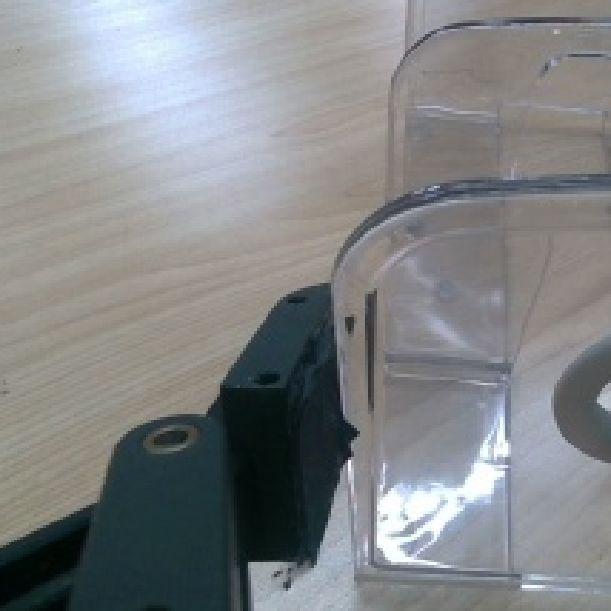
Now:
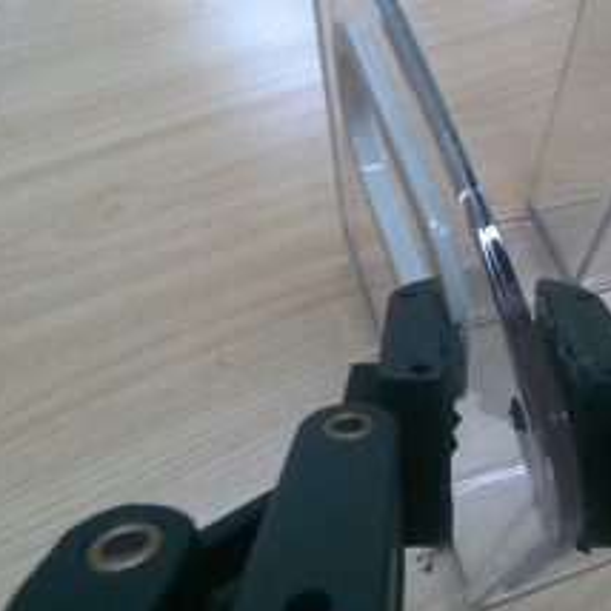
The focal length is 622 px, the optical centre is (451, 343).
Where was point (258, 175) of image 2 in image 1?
[67, 203]
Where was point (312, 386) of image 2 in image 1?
[108, 404]
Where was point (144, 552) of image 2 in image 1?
on the gripper
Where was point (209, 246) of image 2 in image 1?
[4, 274]
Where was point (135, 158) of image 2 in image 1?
out of view
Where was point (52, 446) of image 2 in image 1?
out of view
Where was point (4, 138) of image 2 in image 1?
out of view
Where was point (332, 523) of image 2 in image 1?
on the gripper
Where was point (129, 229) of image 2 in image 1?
out of view
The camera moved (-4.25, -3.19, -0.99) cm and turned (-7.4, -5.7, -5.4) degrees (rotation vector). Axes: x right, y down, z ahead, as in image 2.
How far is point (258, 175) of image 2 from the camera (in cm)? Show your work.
Same point in image 1: (67, 203)
Lens distortion: small
Corrected for the turn = (67, 203) rotated by (7.4, 5.7, 5.4) degrees = (152, 93)
Disparity in x = 152 - 258 = -106 px
Pixels from centre = 152 - 451 = -299 px
Depth = (focal length * move right - pixels from centre * move ahead) / disparity = (622 * (-4.25) - (-299) * (-0.99)) / (-106) = (-2643.5 - 296.01) / (-106) = -2939.51 / (-106) = 27.7 cm
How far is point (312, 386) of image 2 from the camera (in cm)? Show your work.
Same point in image 1: (108, 404)
Lens distortion: small
Corrected for the turn = (108, 404) rotated by (7.4, 5.7, 5.4) degrees = (185, 294)
Disparity in x = 185 - 312 = -127 px
Pixels from centre = 185 - 451 = -266 px
Depth = (focal length * move right - pixels from centre * move ahead) / disparity = (622 * (-4.25) - (-266) * (-0.99)) / (-127) = (-2643.5 - 263.34) / (-127) = -2906.84 / (-127) = 22.9 cm
